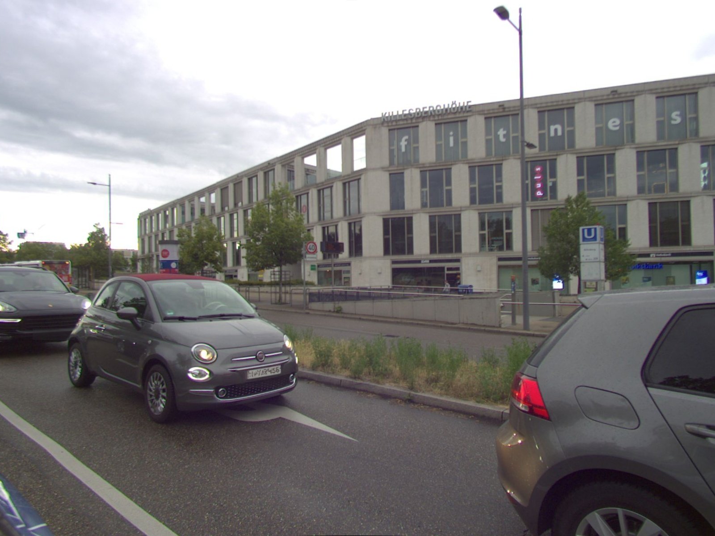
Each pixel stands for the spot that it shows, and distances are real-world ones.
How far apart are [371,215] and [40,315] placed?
33.6 metres

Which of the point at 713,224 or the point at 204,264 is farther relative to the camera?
the point at 713,224

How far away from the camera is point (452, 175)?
3870cm

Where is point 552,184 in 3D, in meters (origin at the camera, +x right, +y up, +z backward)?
(15.96, 6.67, -36.51)

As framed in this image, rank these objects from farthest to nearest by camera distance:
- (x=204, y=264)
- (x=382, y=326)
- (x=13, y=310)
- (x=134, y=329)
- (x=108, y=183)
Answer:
(x=108, y=183), (x=204, y=264), (x=382, y=326), (x=13, y=310), (x=134, y=329)

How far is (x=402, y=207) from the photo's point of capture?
4362 cm

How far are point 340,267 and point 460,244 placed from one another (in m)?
12.0

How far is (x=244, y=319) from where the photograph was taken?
524 cm

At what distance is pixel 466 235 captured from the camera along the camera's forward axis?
38.1m

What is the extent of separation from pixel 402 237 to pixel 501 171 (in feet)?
36.1

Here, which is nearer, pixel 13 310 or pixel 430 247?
pixel 13 310

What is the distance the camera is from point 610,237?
24594 mm

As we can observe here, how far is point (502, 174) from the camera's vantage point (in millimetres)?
37676

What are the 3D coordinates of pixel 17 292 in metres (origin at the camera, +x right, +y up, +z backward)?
(-7.73, -0.54, -10.10)

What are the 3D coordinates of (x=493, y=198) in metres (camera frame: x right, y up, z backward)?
(11.48, 5.76, -37.78)

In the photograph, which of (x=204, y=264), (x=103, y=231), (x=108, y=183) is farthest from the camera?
(x=103, y=231)

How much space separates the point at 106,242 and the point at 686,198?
51.3 metres

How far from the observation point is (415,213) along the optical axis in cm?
3941

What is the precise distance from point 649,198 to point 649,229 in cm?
227

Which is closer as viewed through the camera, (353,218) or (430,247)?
(430,247)

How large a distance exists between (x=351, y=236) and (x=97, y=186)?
22939mm

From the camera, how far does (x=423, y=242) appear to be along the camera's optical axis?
3919cm

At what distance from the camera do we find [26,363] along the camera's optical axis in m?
7.51
